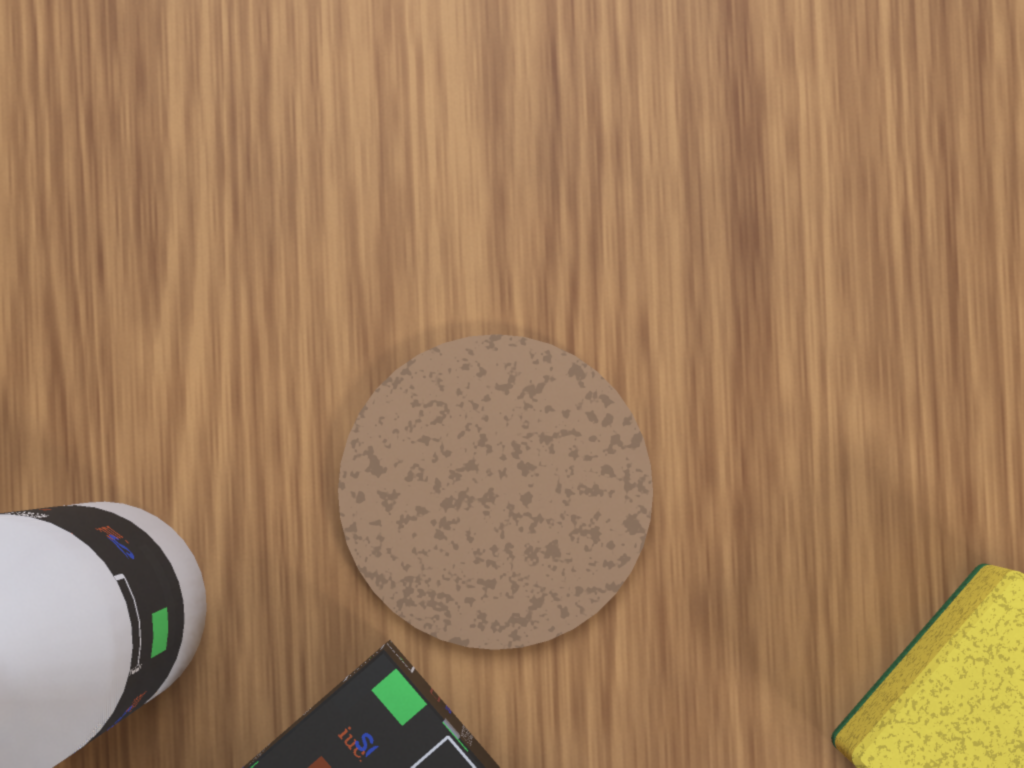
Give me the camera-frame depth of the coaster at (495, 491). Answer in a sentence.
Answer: As far as I can tell, the coaster at (495, 491) is 23.1 inches from the camera.
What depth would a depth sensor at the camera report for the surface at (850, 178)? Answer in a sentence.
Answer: From the lens, the surface at (850, 178) is about 23.3 inches away.
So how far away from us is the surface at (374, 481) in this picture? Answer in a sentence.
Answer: The z-distance from the camera to the surface at (374, 481) is 23.1 inches.
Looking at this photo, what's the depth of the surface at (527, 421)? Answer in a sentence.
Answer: The camera sees the surface at (527, 421) at a depth of 23.1 inches.
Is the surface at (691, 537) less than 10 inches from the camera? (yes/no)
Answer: no
